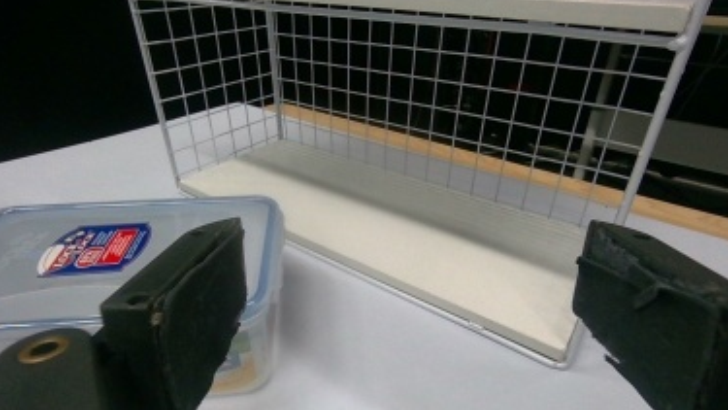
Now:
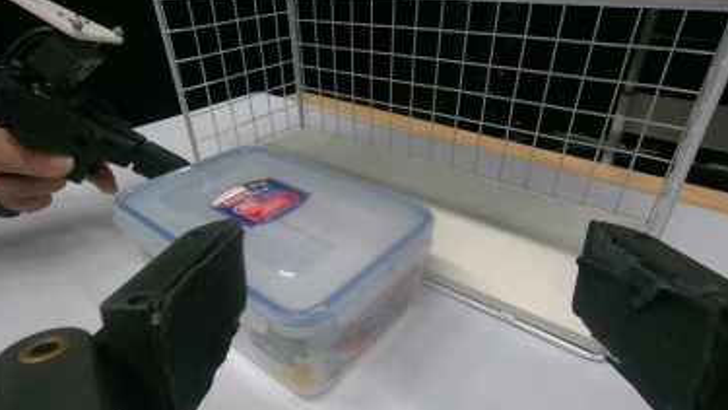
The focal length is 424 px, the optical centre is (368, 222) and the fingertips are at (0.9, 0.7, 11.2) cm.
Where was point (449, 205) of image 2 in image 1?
[422, 217]
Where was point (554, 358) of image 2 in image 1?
[517, 365]
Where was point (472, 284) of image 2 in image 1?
[443, 295]
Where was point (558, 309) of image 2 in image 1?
[524, 319]
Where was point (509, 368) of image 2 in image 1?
[475, 375]
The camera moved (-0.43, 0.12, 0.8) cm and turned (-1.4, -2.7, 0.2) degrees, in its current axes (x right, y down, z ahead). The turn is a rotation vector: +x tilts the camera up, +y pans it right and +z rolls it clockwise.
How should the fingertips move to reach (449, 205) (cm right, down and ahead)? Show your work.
In image 1: (422, 217)
Lens distortion: small
Corrected for the turn = (422, 217) rotated by (1.4, 2.7, -0.2) degrees = (442, 206)
Parallax in x = 442 - 449 = -7 px, too small to triangulate
Depth by eye ≈ 37.3 cm
Right of the camera = (x - centre x) × depth / focal length = (449 - 368) × 37.3 / 424 = 7.1 cm
Down from the camera = (y - centre y) × depth / focal length = (205 - 222) × 37.3 / 424 = -1.5 cm
Offset = (right, down, depth) - fingertips = (7.1, -1.5, 37.3) - (0.9, 0.7, 11.2) = (6.2, -2.2, 26.1) cm
Would the fingertips close on that exact spot? no
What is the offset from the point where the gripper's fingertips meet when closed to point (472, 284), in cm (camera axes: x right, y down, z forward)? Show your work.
In image 1: (443, 295)
Lens distortion: small
Corrected for the turn = (443, 295) rotated by (1.4, 2.7, -0.2) degrees = (464, 285)
Parallax in x = 464 - 472 = -8 px, too small to triangulate
Depth by eye ≈ 28.6 cm
Right of the camera = (x - centre x) × depth / focal length = (472 - 368) × 28.6 / 424 = 7.0 cm
Down from the camera = (y - centre y) × depth / focal length = (284 - 222) × 28.6 / 424 = 4.2 cm
Offset = (right, down, depth) - fingertips = (7.0, 4.2, 28.6) - (0.9, 0.7, 11.2) = (6.1, 3.5, 17.4) cm
Would the fingertips close on that exact spot? no
